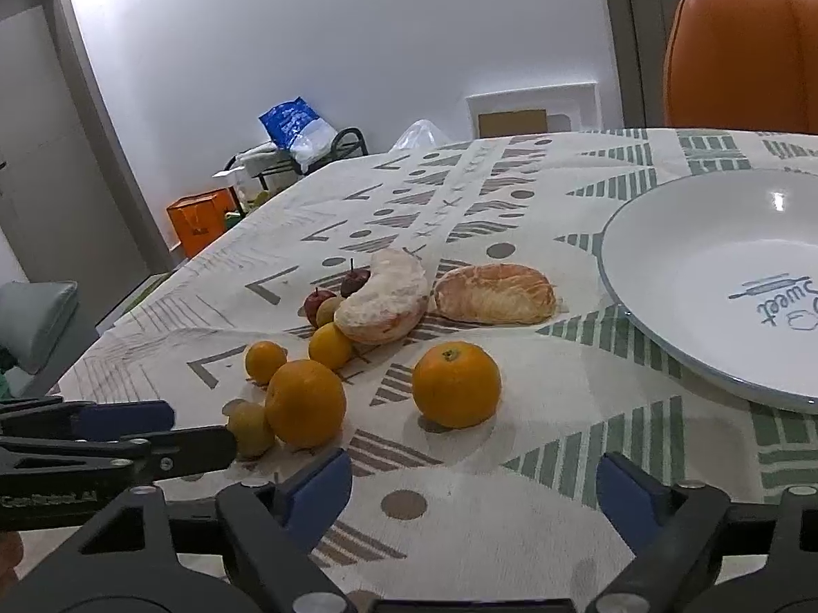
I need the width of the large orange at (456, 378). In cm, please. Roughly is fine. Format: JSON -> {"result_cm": 4}
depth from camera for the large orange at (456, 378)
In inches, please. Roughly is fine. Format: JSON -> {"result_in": 8}
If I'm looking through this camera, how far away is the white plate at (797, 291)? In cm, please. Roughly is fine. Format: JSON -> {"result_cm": 24}
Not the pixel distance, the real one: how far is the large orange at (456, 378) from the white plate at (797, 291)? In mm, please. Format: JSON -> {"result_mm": 190}
